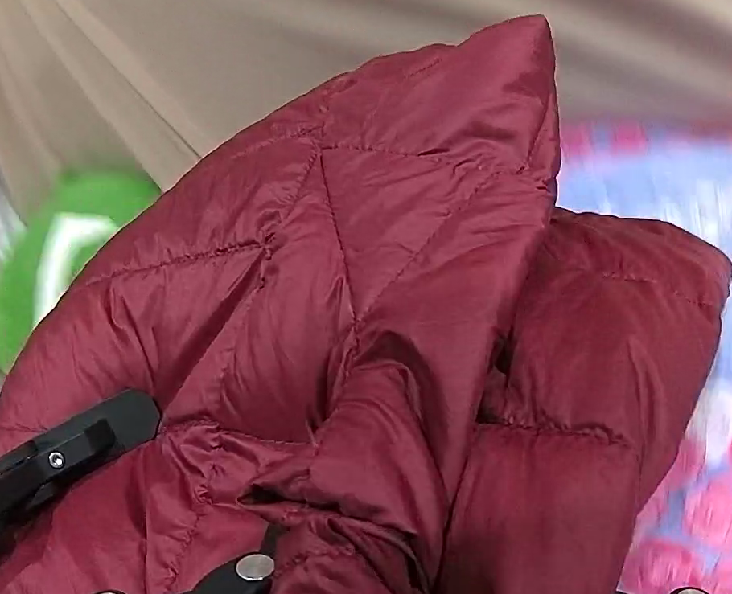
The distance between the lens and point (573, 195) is 35.7 centimeters.
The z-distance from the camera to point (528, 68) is 17.3 centimeters.
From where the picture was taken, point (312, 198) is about 16.3 centimeters away.
